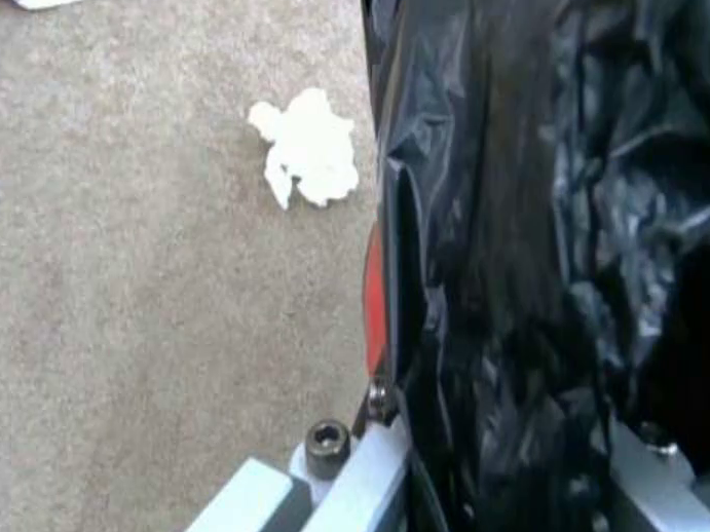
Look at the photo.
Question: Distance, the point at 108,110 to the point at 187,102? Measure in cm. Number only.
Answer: 5.7

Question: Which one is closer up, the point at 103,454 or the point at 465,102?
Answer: point at 465,102

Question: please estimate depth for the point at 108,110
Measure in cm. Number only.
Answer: 39.9

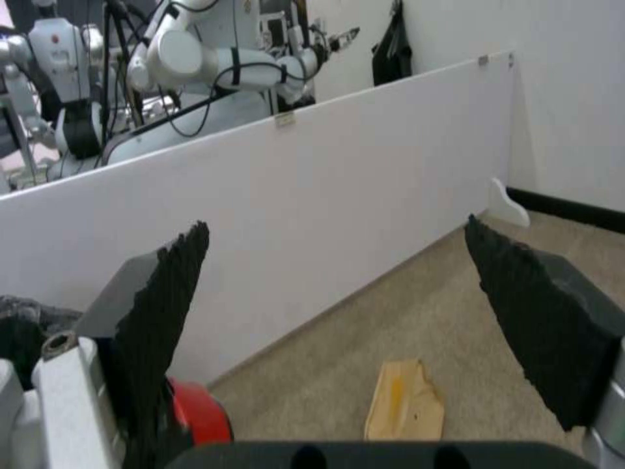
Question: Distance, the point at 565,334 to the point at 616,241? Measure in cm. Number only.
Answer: 112.4

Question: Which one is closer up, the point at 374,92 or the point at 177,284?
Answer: point at 177,284

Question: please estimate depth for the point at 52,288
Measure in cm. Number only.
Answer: 52.2

